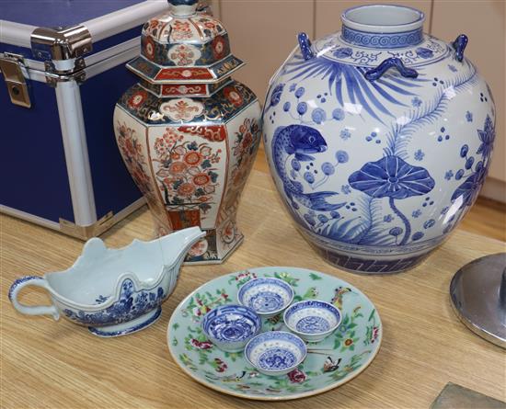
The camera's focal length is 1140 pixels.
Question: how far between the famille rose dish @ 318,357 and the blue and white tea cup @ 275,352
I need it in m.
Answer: Estimated: 0.05 meters.

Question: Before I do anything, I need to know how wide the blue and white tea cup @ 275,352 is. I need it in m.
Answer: It's about 0.08 meters across.

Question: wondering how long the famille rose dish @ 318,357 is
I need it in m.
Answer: Around 0.26 meters, longest side.

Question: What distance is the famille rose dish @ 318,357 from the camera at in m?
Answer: It's 1.39 meters away.

